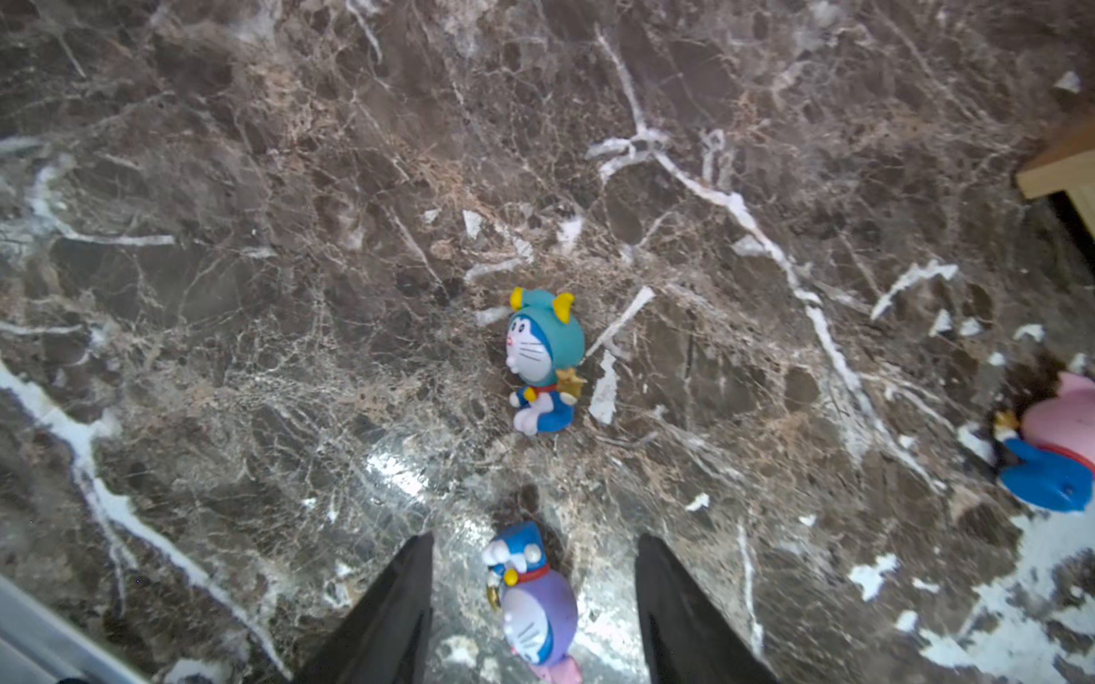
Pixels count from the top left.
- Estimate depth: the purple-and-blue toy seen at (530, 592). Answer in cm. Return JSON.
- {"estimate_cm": 13.4}
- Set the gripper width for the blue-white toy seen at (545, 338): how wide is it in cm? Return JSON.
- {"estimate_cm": 2.6}
